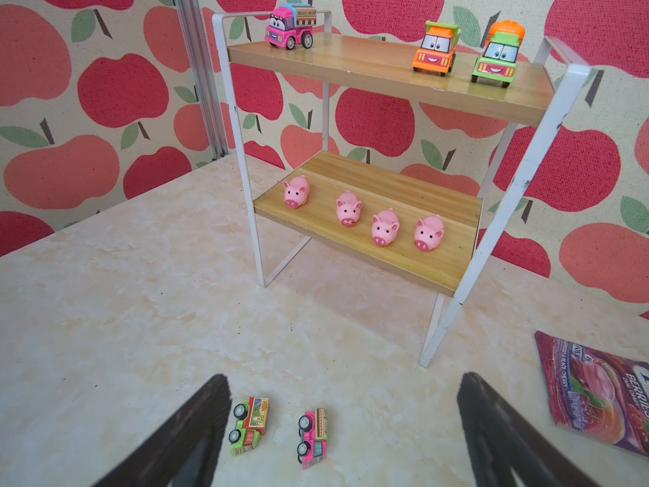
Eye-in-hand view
Prompt: If detections are sorted by top-left-origin y in descending order, which comes first, the pink-based car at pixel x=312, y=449 or the pink truck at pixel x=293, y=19?
Response: the pink-based car

Prompt: Fill the blank with left or right so the sentence is incorrect for the camera view: 'The gripper is not to the ___ of the pink truck.'
Response: right

